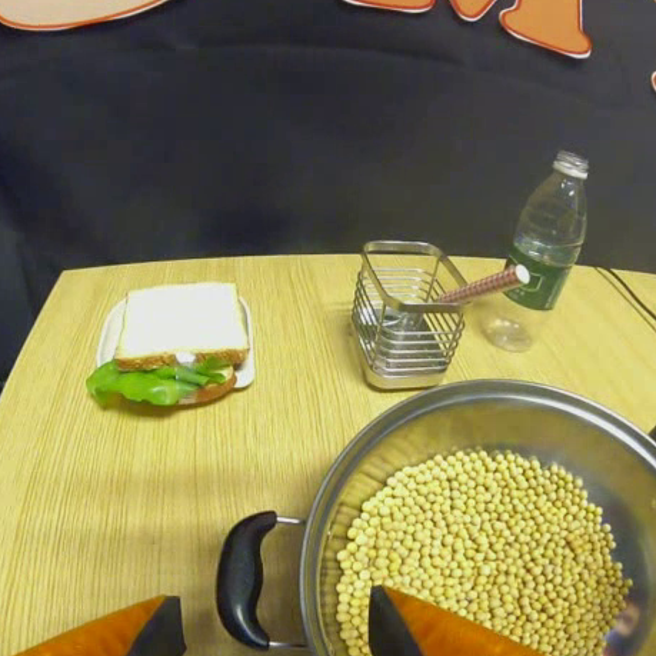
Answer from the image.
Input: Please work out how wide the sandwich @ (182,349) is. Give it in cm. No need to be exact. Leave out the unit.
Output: 9
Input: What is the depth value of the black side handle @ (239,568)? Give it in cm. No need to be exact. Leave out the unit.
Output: 18
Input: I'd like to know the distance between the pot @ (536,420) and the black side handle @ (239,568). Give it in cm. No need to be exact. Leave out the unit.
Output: 21
